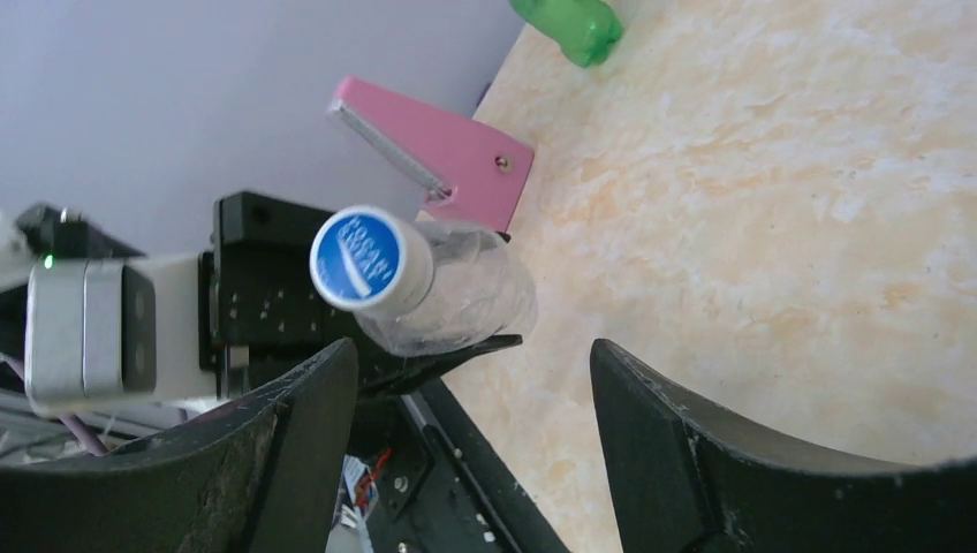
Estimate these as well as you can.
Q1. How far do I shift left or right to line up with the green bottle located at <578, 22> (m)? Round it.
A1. 0.09 m right

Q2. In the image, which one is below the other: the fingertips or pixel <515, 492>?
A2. pixel <515, 492>

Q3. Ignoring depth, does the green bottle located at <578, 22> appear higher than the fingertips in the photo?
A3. yes

